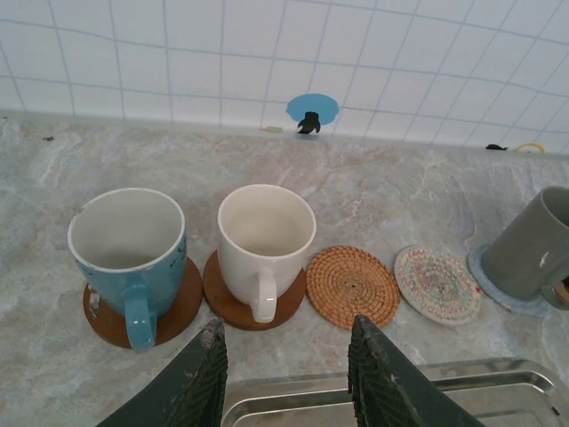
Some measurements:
<question>Suppose the cream mug @ (x=265, y=221) leans over sideways onto the blue mug @ (x=127, y=235). Which side of the cream mug @ (x=265, y=221) should be propped, right or left, camera's view?</question>
<answer>Left</answer>
<question>Should a rope on the steel tray @ (x=507, y=391) be pulled rightwards to centre it in the frame?</question>
<answer>No</answer>
<question>One person says the blue mug @ (x=127, y=235) is left of the cream mug @ (x=265, y=221) in the camera view; another says right. Which word did the mistaken person use: right or left?</question>
<answer>Right</answer>
